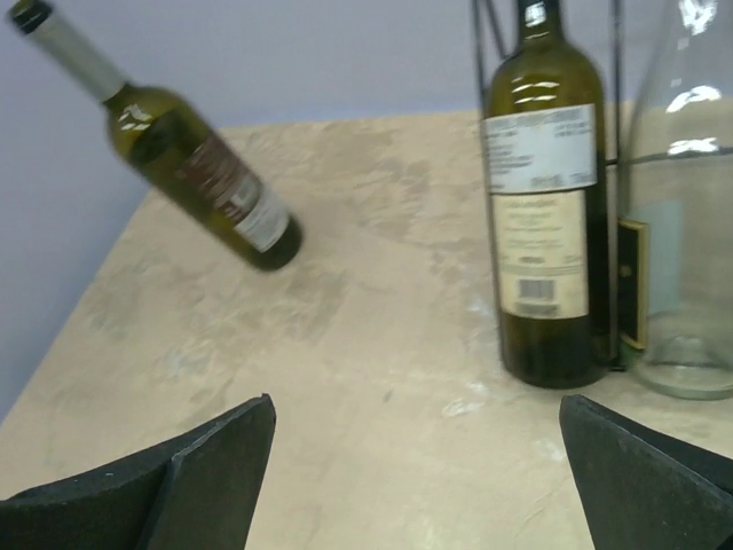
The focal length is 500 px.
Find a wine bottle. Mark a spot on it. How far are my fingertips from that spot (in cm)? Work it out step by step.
Where the fingertips would meet: pixel (416, 403), depth ≈ 14.6 cm
Wine bottle: pixel (545, 94), depth ≈ 27.8 cm
Ahead = object depth − fingertip depth = 27.8 − 14.6 = 13.2 cm
Right of the fingertips ≈ 7.0 cm
Down from the fingertips ≈ -14.0 cm
Straight-line distance = √(ahead² + right² + down²) = √(13.2² + 7.0² + (-14.0)²) = 20.5 cm
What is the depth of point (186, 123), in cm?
40.2
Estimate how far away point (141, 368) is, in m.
0.536
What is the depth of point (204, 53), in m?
0.625
